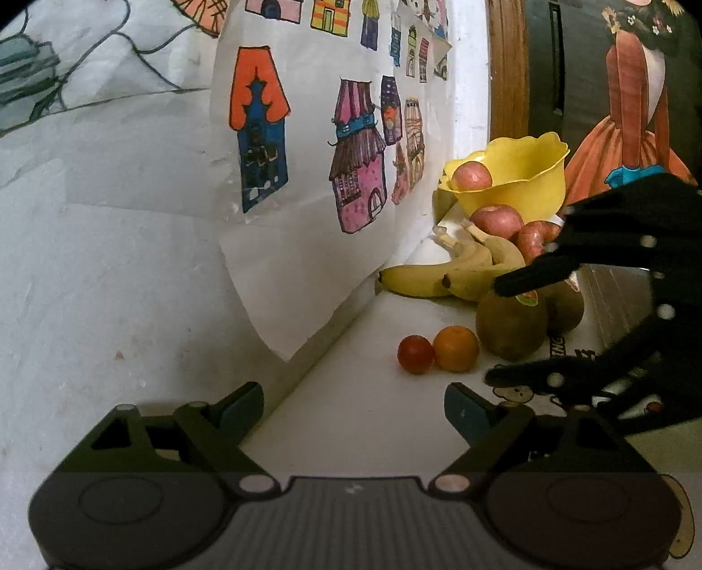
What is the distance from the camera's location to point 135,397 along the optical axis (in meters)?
0.10

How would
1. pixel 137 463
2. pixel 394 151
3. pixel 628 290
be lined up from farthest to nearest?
pixel 628 290 → pixel 394 151 → pixel 137 463

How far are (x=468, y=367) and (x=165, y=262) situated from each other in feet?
0.62

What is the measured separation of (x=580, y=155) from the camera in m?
0.67

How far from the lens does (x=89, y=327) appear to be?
84 mm

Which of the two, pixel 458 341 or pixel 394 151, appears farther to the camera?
pixel 394 151

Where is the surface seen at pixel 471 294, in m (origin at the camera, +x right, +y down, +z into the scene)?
(0.098, 0.007, 0.262)

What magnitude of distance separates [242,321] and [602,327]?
0.30 meters

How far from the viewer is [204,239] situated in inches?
4.96

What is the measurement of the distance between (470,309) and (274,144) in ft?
0.69

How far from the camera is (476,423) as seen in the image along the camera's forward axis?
108mm

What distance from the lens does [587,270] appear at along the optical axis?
0.34 meters

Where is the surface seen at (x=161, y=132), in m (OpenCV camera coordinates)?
(-0.067, -0.055, 0.095)

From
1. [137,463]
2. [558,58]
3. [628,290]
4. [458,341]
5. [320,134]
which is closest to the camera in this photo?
[137,463]

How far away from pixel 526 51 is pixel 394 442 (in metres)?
0.67

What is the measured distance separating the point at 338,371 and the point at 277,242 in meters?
0.10

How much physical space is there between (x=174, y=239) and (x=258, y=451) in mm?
117

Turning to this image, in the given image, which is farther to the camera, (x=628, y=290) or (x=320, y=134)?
(x=628, y=290)

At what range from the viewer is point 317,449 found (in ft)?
0.53

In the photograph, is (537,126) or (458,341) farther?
(537,126)

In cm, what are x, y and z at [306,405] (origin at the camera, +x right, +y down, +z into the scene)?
(-2.7, 7.1, 18.9)

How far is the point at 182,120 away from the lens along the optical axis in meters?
0.10

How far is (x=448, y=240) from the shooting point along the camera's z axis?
15.45 inches
